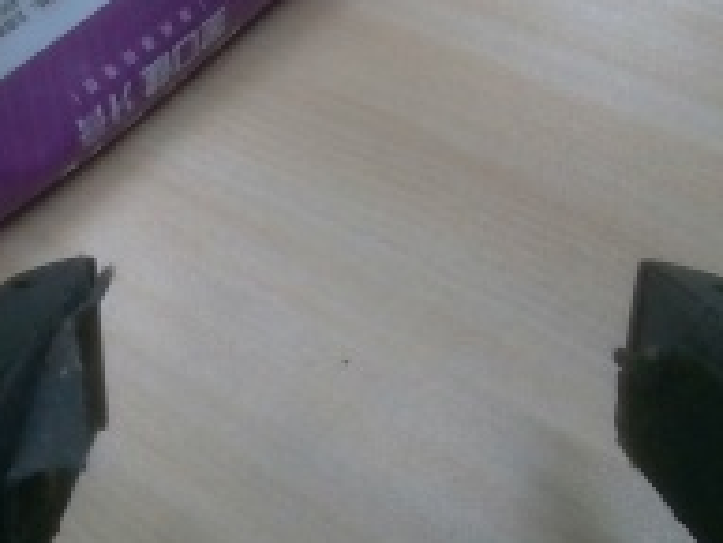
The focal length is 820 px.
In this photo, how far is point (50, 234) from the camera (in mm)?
144

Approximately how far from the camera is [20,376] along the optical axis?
0.070 m

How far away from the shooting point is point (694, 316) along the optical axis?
8.4 cm

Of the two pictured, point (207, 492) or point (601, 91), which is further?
point (601, 91)

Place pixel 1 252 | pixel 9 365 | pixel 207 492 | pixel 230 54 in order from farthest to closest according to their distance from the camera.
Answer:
1. pixel 230 54
2. pixel 1 252
3. pixel 207 492
4. pixel 9 365

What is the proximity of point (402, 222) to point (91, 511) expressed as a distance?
0.071m

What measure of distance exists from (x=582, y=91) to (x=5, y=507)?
0.430 feet

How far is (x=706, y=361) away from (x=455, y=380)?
0.179 feet

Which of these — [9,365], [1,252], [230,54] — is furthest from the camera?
[230,54]

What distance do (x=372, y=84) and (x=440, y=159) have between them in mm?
22

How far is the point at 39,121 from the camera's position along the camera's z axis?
0.442ft

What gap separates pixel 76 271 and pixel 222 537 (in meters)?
0.051

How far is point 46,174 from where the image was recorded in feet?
0.457

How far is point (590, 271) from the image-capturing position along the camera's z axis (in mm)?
142

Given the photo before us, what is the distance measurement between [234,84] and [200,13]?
0.058 feet

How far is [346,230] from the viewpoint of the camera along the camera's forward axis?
0.146 metres

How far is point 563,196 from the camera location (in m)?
0.149

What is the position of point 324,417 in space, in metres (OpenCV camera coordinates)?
(-0.006, 0.023, 0.129)

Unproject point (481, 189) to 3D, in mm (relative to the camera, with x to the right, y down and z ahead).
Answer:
(21, -15, 150)

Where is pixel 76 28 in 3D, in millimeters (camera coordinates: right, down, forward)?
(-49, -42, 136)

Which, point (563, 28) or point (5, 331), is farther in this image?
point (563, 28)

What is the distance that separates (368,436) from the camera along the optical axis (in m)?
0.128

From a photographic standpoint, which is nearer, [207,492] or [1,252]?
[207,492]
